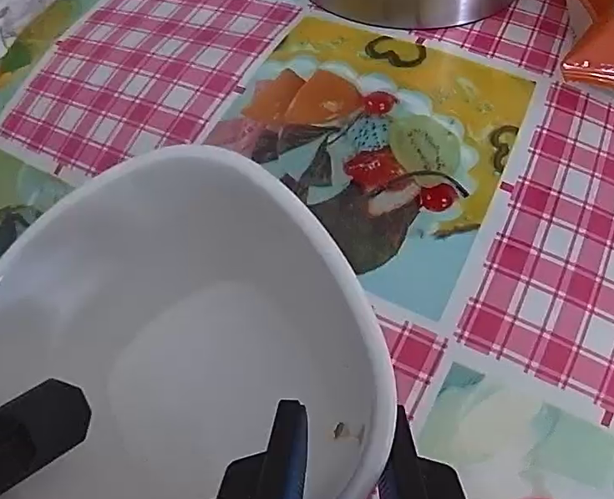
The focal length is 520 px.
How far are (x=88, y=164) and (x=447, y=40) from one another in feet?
0.562

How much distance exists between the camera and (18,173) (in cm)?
22.4

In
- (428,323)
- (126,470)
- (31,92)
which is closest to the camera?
(126,470)

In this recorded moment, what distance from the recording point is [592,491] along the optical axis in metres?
0.135

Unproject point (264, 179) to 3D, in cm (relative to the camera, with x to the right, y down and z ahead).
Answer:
(-1.0, -1.7, 12.4)

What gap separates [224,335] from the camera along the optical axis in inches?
6.23

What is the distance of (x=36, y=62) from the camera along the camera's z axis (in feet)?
0.836

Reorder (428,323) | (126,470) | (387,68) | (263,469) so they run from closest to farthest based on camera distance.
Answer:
1. (263,469)
2. (126,470)
3. (428,323)
4. (387,68)

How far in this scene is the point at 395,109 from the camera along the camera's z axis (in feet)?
0.660

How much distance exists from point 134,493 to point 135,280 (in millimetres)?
68

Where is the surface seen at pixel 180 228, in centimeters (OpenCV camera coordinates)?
(-3.7, -0.6, 14.6)

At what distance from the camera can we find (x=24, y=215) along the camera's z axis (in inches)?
8.42

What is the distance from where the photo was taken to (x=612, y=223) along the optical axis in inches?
6.57

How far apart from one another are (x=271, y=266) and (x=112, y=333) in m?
0.065

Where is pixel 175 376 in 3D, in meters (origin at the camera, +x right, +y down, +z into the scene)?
(-0.043, 0.041, 0.160)

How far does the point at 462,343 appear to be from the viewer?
162mm

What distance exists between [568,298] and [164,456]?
14.5 cm

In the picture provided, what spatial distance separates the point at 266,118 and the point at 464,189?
3.38 inches

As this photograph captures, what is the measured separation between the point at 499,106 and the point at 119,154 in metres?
0.164

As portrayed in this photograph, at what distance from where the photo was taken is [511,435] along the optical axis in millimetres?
147

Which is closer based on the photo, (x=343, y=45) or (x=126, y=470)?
(x=126, y=470)

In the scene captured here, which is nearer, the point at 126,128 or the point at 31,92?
the point at 126,128

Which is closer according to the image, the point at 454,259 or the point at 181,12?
the point at 454,259
